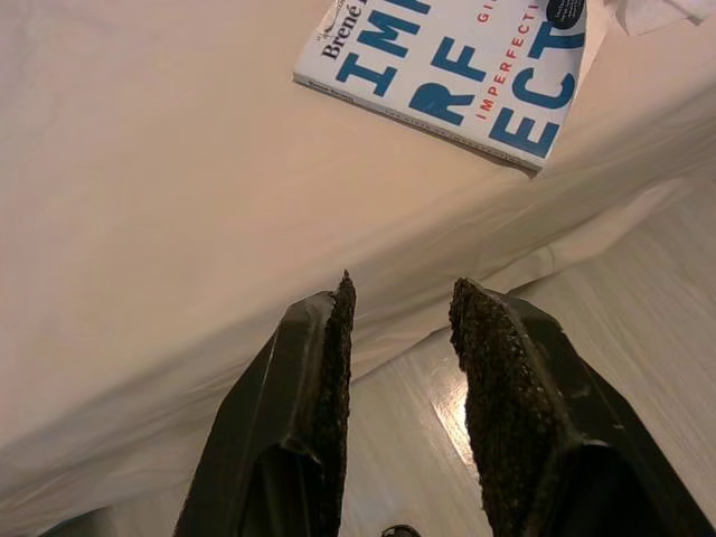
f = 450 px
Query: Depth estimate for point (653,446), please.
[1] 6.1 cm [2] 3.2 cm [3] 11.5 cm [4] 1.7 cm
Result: 1
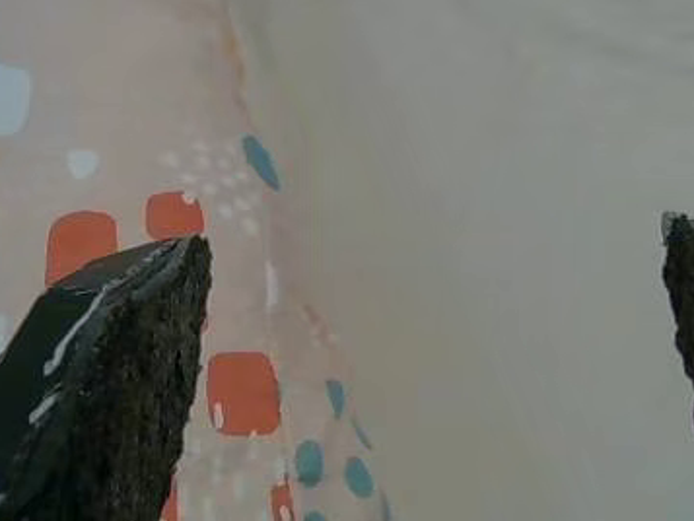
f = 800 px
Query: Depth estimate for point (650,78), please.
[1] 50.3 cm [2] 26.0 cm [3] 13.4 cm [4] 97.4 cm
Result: 1
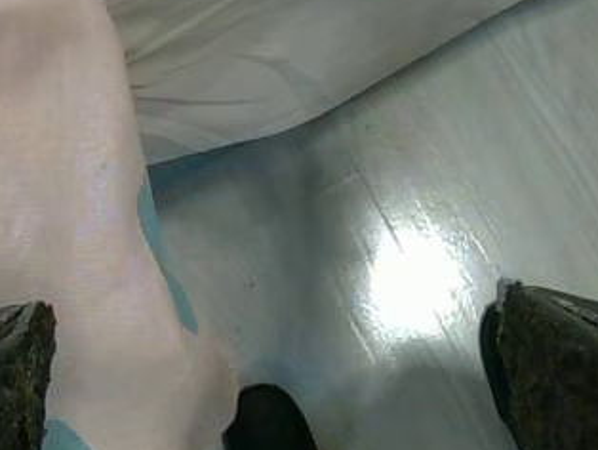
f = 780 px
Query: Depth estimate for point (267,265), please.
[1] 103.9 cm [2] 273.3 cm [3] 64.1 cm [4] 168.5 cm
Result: 3
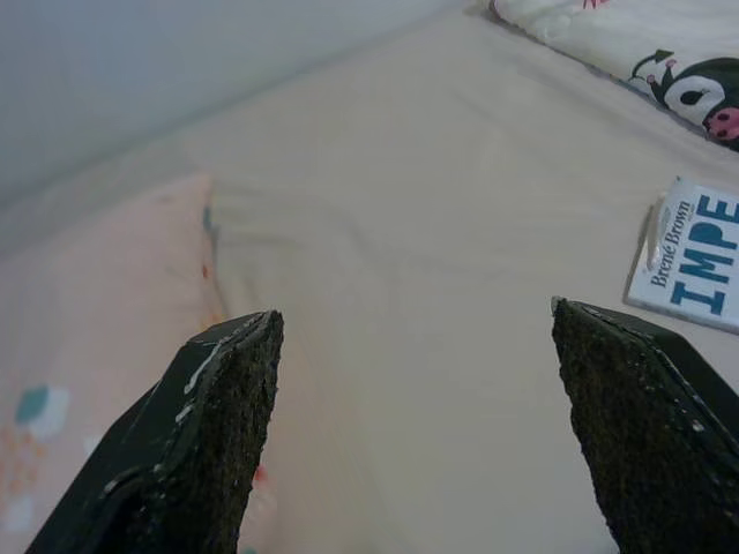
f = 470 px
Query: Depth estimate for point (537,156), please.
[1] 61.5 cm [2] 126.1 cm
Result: 1
